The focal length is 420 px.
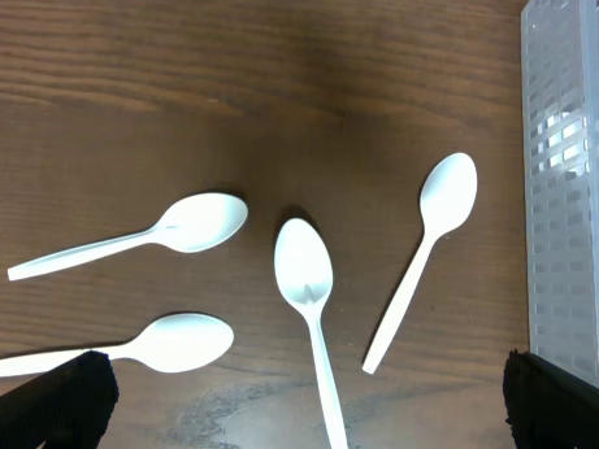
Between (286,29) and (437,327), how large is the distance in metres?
0.243

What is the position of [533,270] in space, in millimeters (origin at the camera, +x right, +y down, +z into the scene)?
(161, 32, 287)

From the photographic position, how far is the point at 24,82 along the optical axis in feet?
1.002

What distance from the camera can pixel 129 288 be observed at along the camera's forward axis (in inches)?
11.27

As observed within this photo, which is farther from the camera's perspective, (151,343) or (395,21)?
(395,21)

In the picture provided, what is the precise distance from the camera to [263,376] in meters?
0.280

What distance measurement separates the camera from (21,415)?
0.067m

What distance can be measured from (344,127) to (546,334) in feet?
0.633

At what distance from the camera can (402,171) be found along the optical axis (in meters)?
0.303

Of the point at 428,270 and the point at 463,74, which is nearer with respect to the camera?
the point at 428,270

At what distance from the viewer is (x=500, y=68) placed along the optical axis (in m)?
0.318

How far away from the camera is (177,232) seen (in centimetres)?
28.5

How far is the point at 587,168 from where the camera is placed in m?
0.224

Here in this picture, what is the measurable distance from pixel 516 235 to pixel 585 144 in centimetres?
8.9

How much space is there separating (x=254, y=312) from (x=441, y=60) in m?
0.232

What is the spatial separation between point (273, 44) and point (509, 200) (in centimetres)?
20.8

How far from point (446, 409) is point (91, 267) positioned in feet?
0.847

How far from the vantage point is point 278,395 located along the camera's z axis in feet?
0.915

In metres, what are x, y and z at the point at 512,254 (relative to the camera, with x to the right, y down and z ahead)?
(0.151, 0.022, 0.297)

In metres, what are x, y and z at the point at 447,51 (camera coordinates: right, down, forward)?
(0.112, -0.132, 0.318)
